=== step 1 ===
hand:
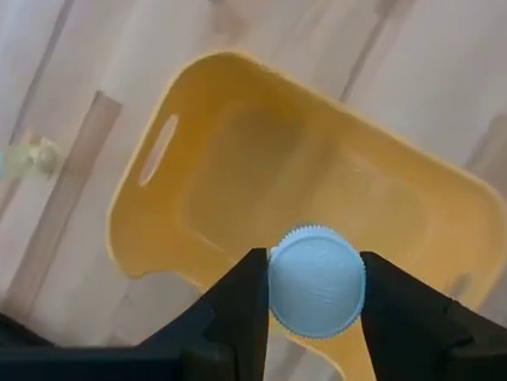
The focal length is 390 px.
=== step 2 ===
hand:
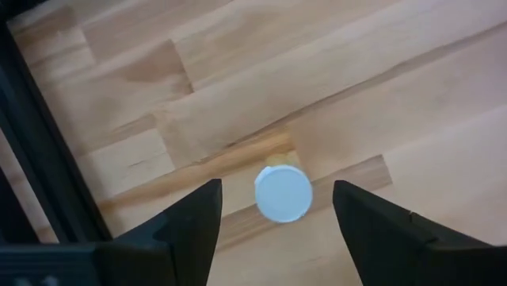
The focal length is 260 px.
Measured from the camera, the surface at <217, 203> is 9.4 cm away.
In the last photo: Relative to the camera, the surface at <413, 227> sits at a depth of 6.6 cm.
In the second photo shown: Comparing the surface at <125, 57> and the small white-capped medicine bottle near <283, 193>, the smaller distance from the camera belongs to the small white-capped medicine bottle near <283, 193>.
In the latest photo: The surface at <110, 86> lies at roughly 17.4 cm from the camera.
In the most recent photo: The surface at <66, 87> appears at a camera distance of 17.6 cm.
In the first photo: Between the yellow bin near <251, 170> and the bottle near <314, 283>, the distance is 19.8 cm.
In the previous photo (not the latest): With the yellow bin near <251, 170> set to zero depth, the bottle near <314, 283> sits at -19.4 cm.
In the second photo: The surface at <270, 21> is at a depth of 16.6 cm.
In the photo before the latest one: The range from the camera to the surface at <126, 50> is 29.3 cm.
